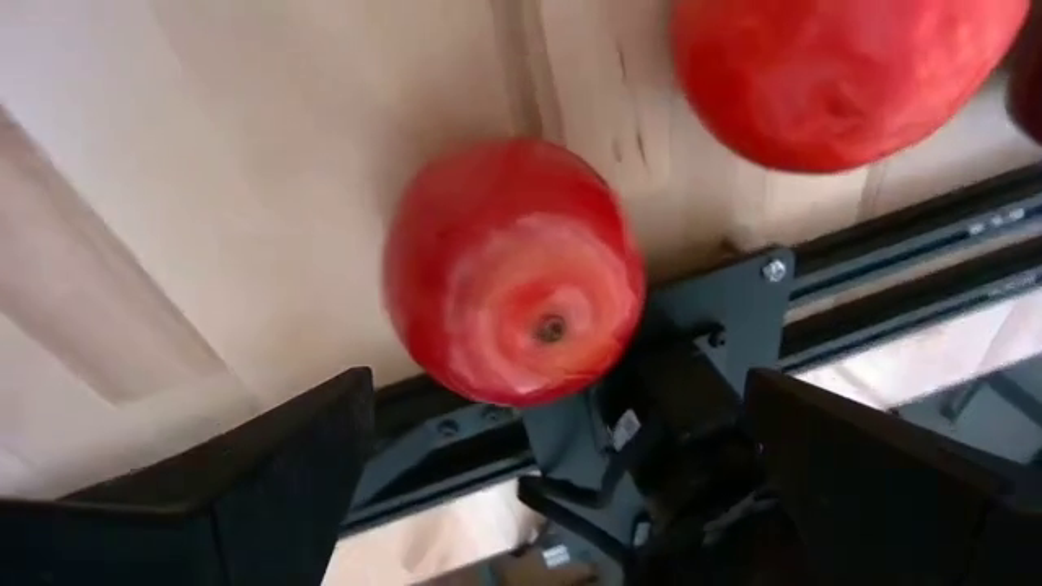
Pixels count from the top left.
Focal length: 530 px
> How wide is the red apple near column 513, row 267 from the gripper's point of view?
Approx. 6.4 centimetres.
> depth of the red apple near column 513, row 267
Approx. 12.1 centimetres.
